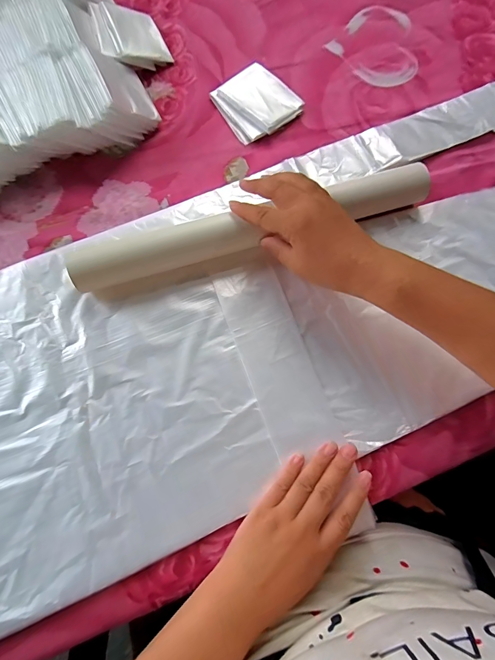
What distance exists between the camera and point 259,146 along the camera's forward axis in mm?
389

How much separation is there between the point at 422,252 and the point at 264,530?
0.31 meters

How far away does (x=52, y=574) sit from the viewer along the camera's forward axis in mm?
284

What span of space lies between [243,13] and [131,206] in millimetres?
304

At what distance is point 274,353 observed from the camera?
0.33 m

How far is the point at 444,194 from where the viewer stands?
1.244 feet

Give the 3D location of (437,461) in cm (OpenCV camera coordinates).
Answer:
(17.5, 12.1, 31.4)

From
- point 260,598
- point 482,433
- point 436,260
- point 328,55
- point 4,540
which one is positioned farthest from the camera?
point 328,55

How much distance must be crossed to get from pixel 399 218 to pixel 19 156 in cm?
40.0

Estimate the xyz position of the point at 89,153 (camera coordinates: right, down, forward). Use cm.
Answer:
(-17.8, -19.8, 38.2)

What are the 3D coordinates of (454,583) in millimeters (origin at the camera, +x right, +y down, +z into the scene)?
(176, 216, 290)

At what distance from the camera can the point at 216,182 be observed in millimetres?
378

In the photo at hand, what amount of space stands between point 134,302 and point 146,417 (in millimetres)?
112

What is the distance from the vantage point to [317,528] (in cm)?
26.3

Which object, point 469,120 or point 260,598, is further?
point 469,120

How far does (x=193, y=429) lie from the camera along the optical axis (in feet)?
1.02

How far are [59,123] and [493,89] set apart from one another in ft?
1.59

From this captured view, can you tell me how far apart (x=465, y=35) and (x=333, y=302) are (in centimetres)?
40.3

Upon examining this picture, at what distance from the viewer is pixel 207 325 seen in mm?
335

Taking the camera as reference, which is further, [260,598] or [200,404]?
[200,404]

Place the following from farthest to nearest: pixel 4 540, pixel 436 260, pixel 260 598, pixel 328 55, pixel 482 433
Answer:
1. pixel 328 55
2. pixel 436 260
3. pixel 482 433
4. pixel 4 540
5. pixel 260 598

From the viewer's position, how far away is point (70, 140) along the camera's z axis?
13.82 inches
